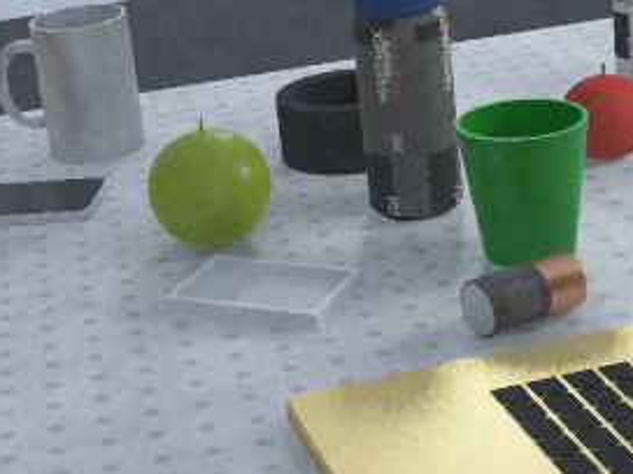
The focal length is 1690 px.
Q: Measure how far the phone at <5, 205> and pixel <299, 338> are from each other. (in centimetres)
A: 32.7 centimeters.
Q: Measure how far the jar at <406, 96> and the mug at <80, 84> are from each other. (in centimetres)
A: 30.5 centimeters.
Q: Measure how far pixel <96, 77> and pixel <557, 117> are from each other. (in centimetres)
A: 38.8 centimeters.
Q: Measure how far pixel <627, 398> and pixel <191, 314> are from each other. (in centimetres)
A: 28.0 centimeters.
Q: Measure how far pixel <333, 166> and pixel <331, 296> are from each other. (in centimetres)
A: 23.4 centimeters.
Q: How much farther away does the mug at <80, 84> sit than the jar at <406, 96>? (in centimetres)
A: 19.2 centimeters.
